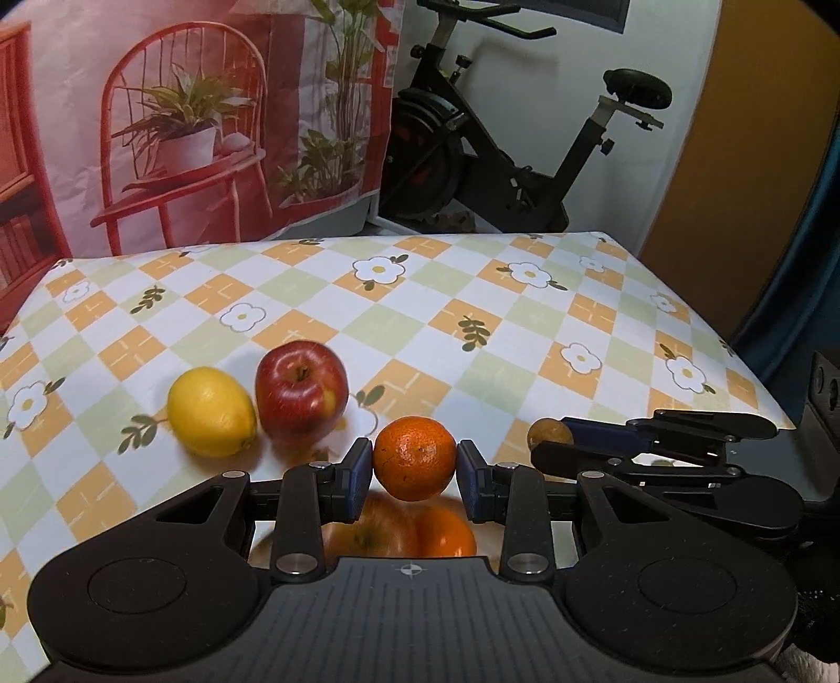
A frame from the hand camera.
**Question:** Test: the red apple @ x=302, y=390 width greater than 10 cm?
**Answer:** No

**Question:** How far into the scene is the lemon @ x=211, y=416, counting from the camera? No need to be exact. Reply in plain English.
**Answer:** Around 21 cm.

**Question:** how far between the red apple @ x=302, y=390 and the exercise bike @ x=427, y=172
No need to be exact. Reply in plain English.
**Answer:** Looks like 125 cm.

